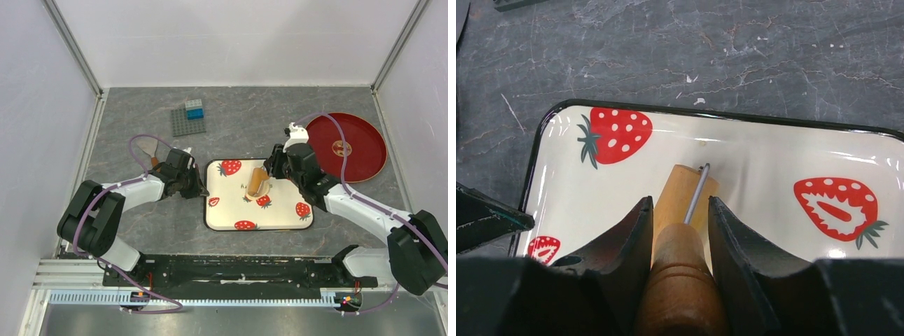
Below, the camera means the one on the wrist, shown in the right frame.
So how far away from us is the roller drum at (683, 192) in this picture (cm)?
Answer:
22.8
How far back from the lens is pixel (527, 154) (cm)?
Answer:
34.4
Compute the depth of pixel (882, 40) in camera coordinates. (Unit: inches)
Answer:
9.2
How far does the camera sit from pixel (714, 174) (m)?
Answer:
0.263
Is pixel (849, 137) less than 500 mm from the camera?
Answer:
yep
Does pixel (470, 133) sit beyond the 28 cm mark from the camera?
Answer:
yep
